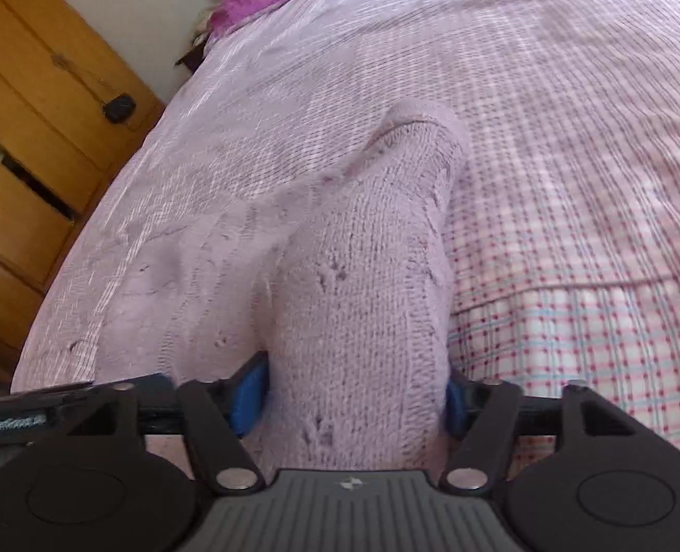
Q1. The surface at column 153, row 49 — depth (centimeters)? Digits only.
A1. 211.2

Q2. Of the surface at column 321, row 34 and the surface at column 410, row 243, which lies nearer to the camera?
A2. surface at column 410, row 243

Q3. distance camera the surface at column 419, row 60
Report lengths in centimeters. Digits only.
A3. 36.0

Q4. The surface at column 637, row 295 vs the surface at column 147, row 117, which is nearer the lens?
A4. surface at column 637, row 295

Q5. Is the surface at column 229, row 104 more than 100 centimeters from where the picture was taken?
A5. no

